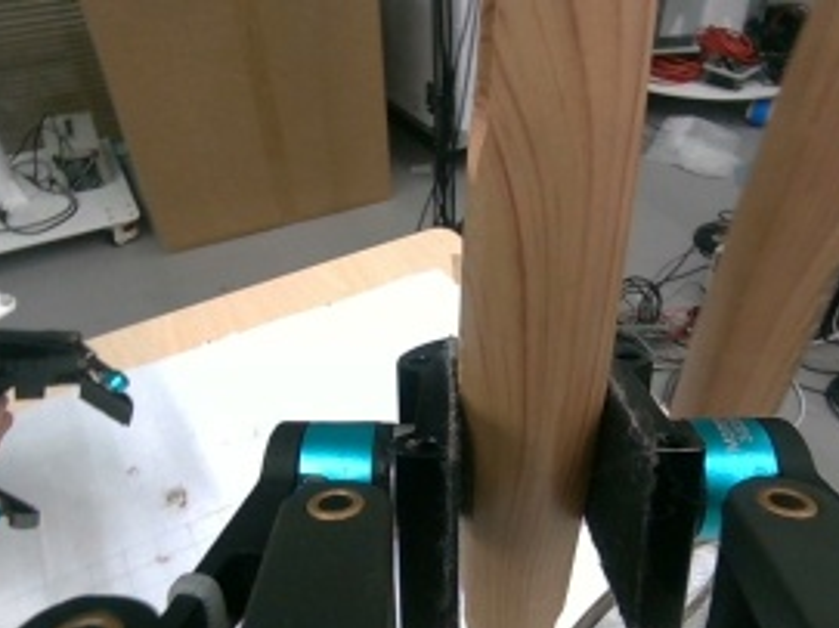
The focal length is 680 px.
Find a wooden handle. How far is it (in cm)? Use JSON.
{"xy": [565, 47], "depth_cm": 6.7}
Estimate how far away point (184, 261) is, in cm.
194.1
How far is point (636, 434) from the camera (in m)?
0.08
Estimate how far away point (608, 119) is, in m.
0.07
